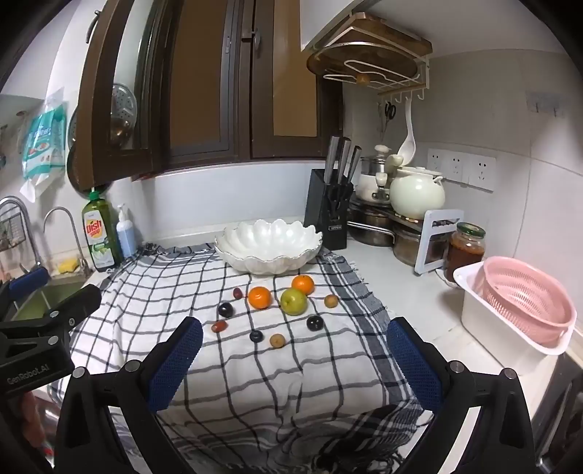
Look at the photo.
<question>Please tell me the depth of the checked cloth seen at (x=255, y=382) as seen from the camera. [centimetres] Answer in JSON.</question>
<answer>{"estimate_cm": 26.1}</answer>
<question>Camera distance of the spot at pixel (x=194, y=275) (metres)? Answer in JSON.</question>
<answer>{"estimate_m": 0.522}</answer>
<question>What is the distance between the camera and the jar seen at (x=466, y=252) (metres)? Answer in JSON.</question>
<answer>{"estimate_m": 0.418}</answer>
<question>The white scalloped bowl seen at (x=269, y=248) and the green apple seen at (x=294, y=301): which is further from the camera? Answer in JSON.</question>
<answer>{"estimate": "white scalloped bowl"}</answer>
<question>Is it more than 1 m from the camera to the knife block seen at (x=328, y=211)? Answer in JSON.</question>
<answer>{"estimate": false}</answer>
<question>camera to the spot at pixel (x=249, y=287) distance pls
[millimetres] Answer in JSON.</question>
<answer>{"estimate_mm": 478}</answer>
